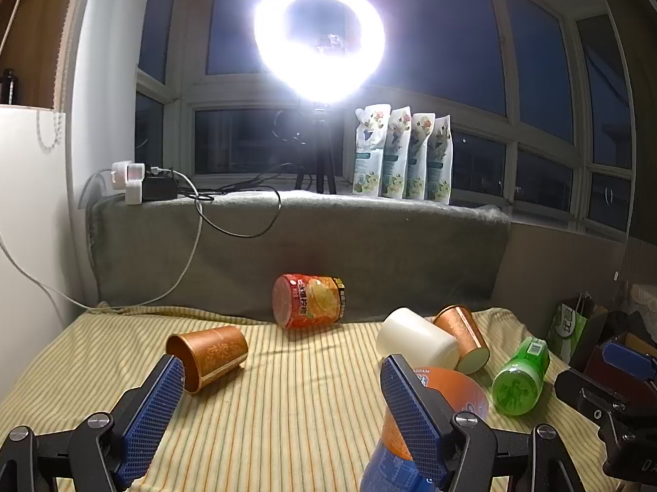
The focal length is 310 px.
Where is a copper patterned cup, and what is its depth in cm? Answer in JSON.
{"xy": [209, 354], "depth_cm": 32.3}
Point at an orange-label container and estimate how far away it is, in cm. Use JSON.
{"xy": [308, 302], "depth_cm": 44.8}
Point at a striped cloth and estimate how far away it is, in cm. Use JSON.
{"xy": [279, 423], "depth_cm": 29.4}
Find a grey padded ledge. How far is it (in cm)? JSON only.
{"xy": [338, 245], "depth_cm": 51.7}
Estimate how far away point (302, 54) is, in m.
0.495
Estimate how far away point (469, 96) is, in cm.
109.2
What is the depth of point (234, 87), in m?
1.078
